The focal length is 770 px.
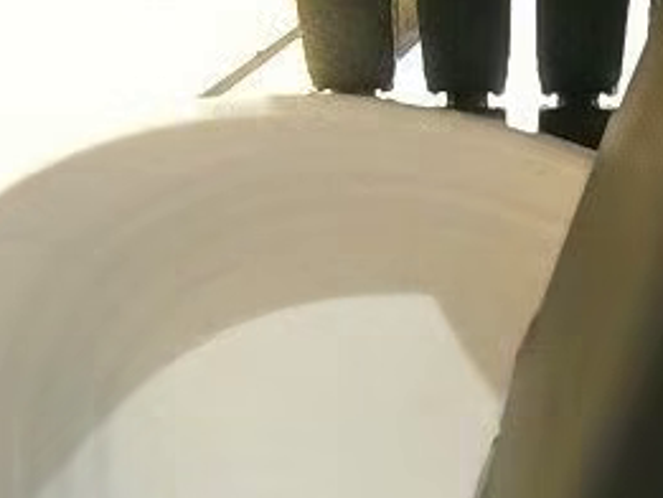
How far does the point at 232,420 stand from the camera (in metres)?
0.161

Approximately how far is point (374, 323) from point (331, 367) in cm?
1.4

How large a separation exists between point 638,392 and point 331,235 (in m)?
0.068

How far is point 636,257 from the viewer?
60 millimetres

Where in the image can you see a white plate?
[143,489]

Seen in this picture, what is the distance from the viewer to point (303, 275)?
0.441 feet

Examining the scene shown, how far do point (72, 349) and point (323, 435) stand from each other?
4.6 cm

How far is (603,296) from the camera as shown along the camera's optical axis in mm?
65

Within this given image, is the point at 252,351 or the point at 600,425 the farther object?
the point at 252,351

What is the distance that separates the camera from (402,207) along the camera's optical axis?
112 mm

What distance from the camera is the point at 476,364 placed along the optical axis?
0.134 m

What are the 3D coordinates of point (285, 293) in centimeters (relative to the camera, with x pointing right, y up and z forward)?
(-0.7, -0.7, 13.9)

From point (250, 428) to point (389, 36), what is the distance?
0.081 m

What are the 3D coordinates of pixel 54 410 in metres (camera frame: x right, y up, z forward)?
(-0.049, -0.029, 0.166)

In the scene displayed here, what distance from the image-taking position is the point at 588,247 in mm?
68

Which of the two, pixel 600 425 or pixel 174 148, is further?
pixel 174 148

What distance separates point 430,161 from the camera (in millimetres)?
102
